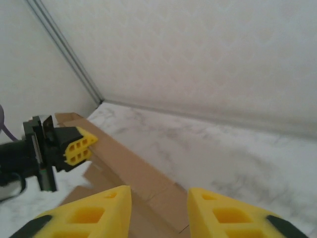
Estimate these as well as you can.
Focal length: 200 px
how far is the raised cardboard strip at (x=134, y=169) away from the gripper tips 17.2 centimetres
